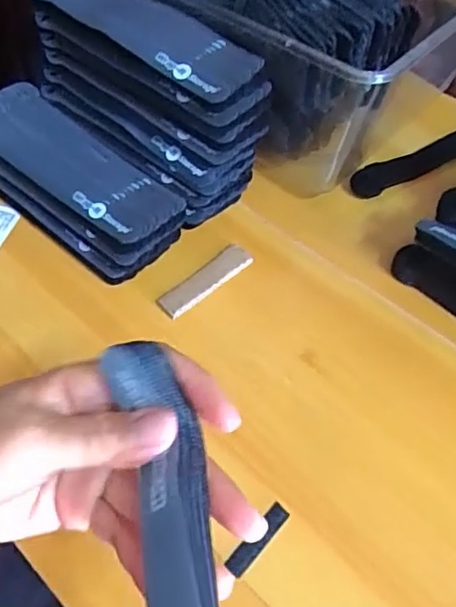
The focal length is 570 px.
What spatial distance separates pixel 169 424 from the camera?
8.60 inches

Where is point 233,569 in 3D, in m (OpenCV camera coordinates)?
(0.002, 0.145, 0.331)

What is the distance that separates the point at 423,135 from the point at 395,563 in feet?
1.31

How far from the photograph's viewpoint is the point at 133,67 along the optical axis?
42.5 cm

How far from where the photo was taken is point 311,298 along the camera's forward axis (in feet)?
1.47

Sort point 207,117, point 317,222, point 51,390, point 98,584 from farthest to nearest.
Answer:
point 317,222
point 207,117
point 98,584
point 51,390

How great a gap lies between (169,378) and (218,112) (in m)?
0.24

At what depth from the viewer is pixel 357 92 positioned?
0.48 metres

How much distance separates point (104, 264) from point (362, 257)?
21.3 centimetres

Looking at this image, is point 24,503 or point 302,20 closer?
point 24,503

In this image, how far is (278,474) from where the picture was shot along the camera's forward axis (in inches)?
14.42

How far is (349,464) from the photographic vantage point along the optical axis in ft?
1.26

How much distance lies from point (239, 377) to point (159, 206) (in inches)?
5.51

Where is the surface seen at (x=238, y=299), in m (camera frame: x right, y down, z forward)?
(0.007, -0.003, 0.433)

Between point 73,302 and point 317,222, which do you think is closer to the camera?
point 73,302

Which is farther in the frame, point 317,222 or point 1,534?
point 317,222

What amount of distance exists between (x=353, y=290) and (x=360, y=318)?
0.089ft

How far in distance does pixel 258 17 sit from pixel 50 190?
20.9cm

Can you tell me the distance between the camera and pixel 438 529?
371mm

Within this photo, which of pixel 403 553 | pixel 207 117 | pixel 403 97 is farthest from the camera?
pixel 403 97

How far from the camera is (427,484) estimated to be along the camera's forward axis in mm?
388

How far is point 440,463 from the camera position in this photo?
398 mm

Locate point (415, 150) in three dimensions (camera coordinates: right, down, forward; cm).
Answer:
(18.3, -15.1, 56.5)
